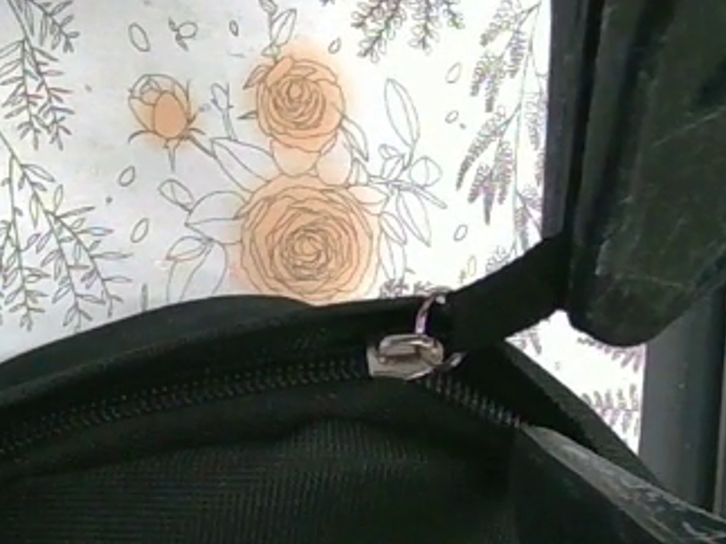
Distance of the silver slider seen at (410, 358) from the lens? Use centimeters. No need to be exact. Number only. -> 14
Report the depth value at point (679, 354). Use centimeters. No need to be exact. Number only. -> 31
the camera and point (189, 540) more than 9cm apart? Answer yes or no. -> yes
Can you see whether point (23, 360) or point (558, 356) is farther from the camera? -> point (558, 356)
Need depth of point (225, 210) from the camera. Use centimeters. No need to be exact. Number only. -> 27
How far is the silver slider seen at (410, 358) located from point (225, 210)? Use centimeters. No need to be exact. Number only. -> 14
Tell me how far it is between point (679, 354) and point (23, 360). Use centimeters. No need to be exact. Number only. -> 20
